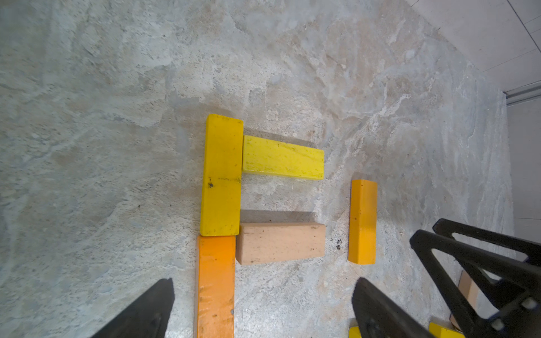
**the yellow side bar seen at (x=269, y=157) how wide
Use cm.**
approx. 2.9cm

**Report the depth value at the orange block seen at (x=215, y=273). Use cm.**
approx. 14.3cm

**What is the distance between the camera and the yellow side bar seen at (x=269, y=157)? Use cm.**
approx. 16.6cm

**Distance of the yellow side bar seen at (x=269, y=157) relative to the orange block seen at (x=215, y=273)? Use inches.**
approx. 3.8in

